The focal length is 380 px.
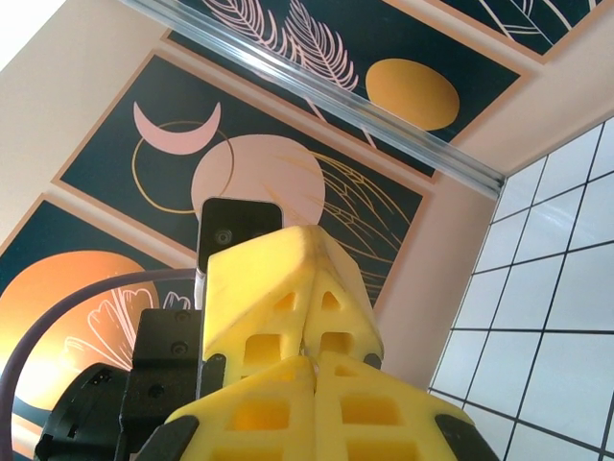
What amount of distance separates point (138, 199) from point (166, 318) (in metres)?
0.583

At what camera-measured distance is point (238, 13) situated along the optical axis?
0.689m

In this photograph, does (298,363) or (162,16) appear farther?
(162,16)

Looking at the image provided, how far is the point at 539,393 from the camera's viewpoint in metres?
0.377

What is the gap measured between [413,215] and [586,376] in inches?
17.18

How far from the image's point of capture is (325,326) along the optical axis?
0.097m

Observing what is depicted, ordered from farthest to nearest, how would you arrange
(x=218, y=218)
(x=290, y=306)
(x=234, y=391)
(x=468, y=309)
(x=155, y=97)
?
(x=155, y=97) > (x=468, y=309) > (x=218, y=218) > (x=290, y=306) > (x=234, y=391)

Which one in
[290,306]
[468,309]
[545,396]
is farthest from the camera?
[468,309]

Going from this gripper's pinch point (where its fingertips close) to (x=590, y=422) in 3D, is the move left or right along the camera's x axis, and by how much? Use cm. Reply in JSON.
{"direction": "right", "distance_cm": 23.5}

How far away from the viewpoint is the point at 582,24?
44.3 cm

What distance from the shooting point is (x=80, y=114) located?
0.695 meters

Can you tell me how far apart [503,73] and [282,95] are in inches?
15.64

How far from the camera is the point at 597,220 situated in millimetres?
418

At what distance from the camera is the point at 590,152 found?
0.490 m

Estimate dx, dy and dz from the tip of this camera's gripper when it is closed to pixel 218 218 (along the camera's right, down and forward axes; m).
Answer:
(-0.047, -0.042, 0.099)

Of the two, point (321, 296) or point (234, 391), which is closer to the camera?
point (234, 391)

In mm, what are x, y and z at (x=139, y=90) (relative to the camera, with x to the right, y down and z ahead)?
(-320, -275, 721)

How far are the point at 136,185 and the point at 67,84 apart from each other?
241 millimetres

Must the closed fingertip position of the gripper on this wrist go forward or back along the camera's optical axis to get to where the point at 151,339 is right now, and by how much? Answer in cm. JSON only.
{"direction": "forward", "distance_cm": 5.2}

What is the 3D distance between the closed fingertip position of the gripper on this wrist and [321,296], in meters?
0.019

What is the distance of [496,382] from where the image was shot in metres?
0.446

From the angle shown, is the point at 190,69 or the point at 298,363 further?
the point at 190,69

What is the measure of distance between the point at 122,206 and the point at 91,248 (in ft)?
0.290

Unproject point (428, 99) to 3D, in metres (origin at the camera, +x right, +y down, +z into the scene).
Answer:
(0.214, -0.237, 0.663)

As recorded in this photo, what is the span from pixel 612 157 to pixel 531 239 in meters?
0.135

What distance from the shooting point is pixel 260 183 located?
71.4cm

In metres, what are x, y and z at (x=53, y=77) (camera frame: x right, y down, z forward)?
(-0.476, -0.295, 0.705)
